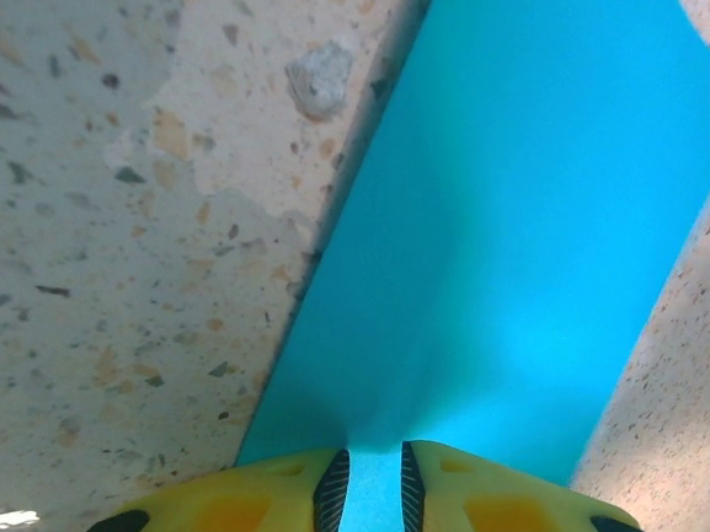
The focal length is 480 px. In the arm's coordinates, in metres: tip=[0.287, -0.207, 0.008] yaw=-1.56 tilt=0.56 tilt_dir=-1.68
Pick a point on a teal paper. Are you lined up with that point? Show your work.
Teal paper: pixel (553, 141)
Going straight down, the gripper lands at: (363, 457)
Error right in the picture: about 0.039 m
Error up in the picture: about 0.056 m
Picture right, in the arm's axes = (cos(yaw), sin(yaw)) = (cos(-1.56), sin(-1.56)) = (0.011, -1.000)
Picture up, in the arm's axes = (-sin(yaw), cos(yaw)) = (1.000, 0.011)
Move = error right * picture right + error up * picture up = 0.039 * (0.011, -1.000) + 0.056 * (1.000, 0.011) = (0.056, -0.038) m
Goal = tip + move = (0.287, -0.207) + (0.056, -0.038) = (0.343, -0.245) m
Distance to move = sqrt(0.056^2 + (-0.038)^2) = 0.068 m
Lined up (within 0.02 m)? 0.068 >= 0.02, so no
